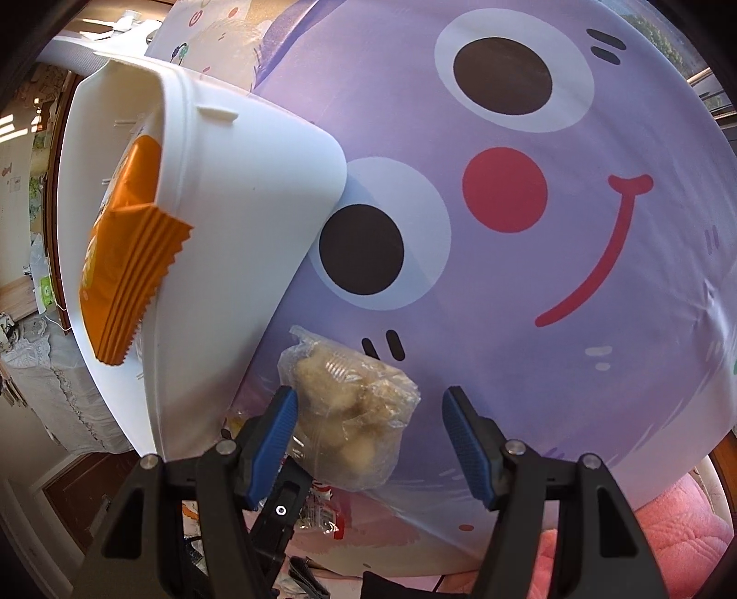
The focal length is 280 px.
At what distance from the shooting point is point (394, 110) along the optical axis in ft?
0.300

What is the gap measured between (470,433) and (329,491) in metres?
0.170

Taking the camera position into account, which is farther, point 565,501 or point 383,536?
point 383,536

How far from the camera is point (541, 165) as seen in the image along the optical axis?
79 millimetres

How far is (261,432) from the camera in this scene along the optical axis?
8.5 cm

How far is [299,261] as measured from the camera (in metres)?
0.125

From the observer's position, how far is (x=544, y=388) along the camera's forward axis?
0.108 m

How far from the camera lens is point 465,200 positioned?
3.77 inches

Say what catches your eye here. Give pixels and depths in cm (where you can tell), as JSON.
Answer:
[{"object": "orange sachet", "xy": [127, 258]}, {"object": "lilac cartoon-face cloth", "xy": [530, 286], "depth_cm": 9.7}]

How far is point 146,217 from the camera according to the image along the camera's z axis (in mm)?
36

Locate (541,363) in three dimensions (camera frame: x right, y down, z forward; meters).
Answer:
(0.074, 0.020, 0.105)

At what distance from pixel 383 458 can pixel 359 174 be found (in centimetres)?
12.6

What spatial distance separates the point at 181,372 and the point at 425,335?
3.99 inches

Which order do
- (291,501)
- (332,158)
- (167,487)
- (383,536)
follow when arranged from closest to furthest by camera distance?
(167,487) → (332,158) → (291,501) → (383,536)

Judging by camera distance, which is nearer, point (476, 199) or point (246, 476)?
point (246, 476)

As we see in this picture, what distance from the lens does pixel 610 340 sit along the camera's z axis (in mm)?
88

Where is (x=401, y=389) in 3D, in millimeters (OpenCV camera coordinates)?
(13, 29, 112)

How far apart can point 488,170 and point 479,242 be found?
28 millimetres
